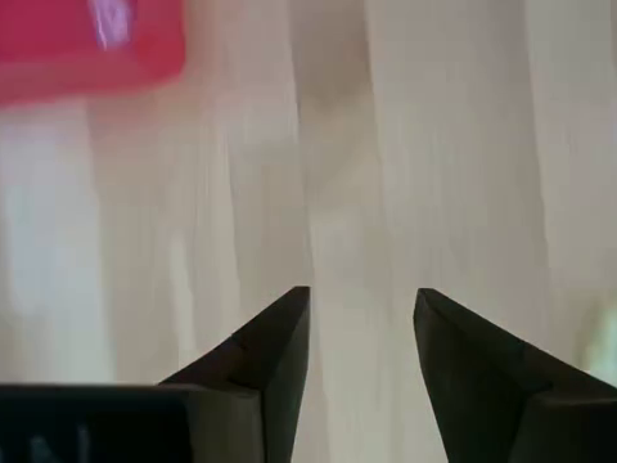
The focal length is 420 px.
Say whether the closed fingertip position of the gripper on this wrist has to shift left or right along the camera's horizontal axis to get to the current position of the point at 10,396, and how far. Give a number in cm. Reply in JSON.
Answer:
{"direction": "left", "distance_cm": 4.0}

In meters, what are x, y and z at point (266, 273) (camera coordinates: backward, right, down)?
(-0.266, -0.026, 0.027)

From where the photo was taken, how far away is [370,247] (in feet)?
0.844

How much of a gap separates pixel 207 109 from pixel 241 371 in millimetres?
237

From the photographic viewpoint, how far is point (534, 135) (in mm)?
244

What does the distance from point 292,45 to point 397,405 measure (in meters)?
0.235

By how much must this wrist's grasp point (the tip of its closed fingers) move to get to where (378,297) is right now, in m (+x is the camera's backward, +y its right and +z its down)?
(-0.148, 0.029, 0.021)

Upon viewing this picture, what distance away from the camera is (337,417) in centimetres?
26.0

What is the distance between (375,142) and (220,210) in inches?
4.24

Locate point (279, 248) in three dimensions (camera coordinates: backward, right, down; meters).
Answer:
(-0.265, -0.018, 0.011)

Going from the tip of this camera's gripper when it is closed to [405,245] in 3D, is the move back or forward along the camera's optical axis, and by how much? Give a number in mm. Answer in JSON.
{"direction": "forward", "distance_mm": 145}

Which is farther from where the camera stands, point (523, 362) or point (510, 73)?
point (510, 73)

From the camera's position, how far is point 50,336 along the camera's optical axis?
0.956ft

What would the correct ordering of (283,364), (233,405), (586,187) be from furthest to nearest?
(586,187), (283,364), (233,405)

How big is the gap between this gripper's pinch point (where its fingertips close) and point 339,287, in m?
0.152

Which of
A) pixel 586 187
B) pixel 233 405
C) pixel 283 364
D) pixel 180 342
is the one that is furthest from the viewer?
pixel 180 342

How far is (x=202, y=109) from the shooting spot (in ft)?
0.891

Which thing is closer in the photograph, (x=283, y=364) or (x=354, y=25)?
(x=283, y=364)

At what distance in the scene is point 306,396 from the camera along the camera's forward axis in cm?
26.3

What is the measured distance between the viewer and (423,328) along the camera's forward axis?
9.4cm

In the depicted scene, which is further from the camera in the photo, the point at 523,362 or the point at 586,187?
the point at 586,187

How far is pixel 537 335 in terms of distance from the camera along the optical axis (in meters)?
0.242

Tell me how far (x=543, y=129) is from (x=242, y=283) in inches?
8.19

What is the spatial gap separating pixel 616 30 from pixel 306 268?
0.777 ft

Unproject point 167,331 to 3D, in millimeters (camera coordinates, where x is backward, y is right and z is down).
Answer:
(-277, -93, 66)

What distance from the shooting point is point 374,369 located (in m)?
0.257

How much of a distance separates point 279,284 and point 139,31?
0.159 m
